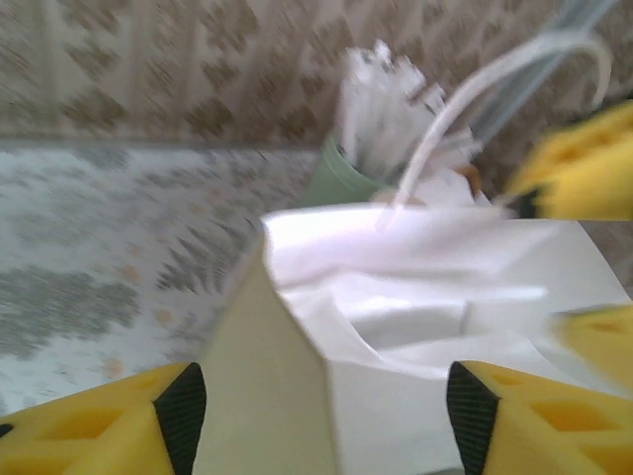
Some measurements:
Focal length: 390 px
How far apart are point column 508, row 117 and point column 255, row 160 in real space, point to point in millimeters? No need to be exact.
539

Tell me whether point column 508, row 117 is closer to the camera than point column 255, row 160.
no

What's the depth to point column 446, row 42 in millimeters? No need to be exact.
599

How far is point column 103, row 254 from where the picture was taken in millimeters? No need to be exact.
388

Distance, point column 103, row 254 to point column 585, row 150 in millimeters? No need to be exact.
406

Is the camera closer to point column 585, row 150 than to point column 69, row 147?
yes

